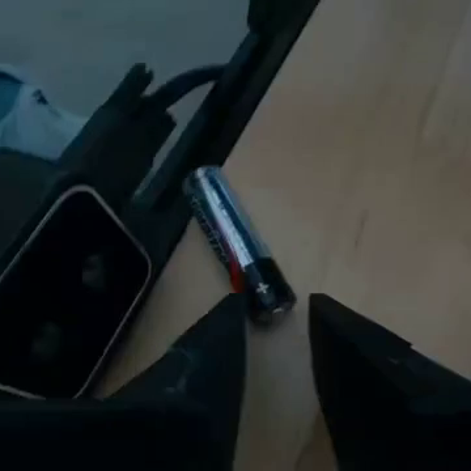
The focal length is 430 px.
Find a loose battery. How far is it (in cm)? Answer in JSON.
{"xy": [238, 245], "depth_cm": 12.1}
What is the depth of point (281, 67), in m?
0.160
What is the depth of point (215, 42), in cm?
125.8
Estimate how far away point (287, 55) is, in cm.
16.3
